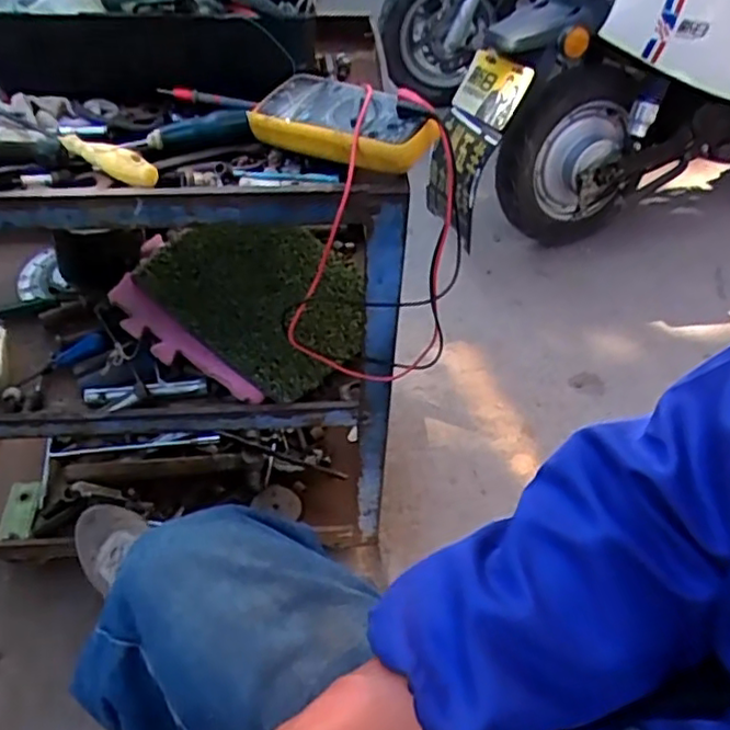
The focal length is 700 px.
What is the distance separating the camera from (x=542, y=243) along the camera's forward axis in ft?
5.302

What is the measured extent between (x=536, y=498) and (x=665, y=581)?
7.8 centimetres

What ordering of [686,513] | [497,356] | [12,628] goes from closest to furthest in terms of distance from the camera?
[686,513]
[12,628]
[497,356]

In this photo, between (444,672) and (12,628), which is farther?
(12,628)

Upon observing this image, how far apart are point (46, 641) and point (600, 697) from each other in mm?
933

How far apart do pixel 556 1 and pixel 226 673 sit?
138.3cm

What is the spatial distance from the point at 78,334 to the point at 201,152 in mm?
361

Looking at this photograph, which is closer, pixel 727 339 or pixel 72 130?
pixel 72 130

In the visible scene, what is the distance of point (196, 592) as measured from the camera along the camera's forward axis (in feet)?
1.431

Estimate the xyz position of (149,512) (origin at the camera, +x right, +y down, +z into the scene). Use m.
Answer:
(-0.322, 0.220, 1.043)

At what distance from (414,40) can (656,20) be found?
82.4cm

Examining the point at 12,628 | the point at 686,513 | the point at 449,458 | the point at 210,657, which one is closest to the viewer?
the point at 686,513

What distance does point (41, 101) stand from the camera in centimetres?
65.2

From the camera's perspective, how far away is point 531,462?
1234 mm

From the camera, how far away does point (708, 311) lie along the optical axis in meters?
1.451

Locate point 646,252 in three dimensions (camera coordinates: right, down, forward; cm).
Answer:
(64.3, -25.7, 159.8)

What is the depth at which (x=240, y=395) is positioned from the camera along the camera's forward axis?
0.842 metres

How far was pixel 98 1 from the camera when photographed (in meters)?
0.610

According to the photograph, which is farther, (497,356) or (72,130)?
(497,356)

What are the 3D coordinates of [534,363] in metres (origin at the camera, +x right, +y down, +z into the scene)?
(0.335, -0.003, 1.382)

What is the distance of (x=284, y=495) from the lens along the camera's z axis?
1082 mm

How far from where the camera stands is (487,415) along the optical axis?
1.300 m

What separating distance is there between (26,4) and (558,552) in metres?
0.638
